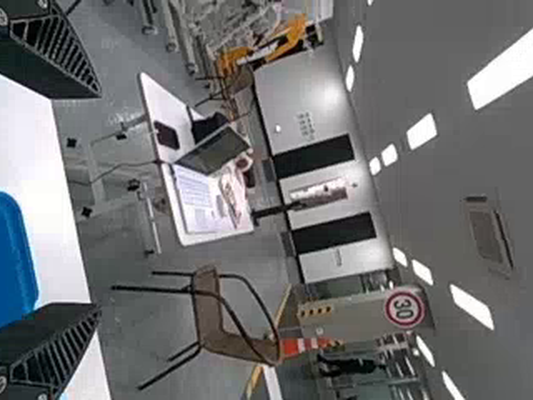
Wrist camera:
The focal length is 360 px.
The camera is separated from the round sign at column 403, row 304 by 4.4m.
Edge to edge, the round sign at column 403, row 304 spans 0.4m.
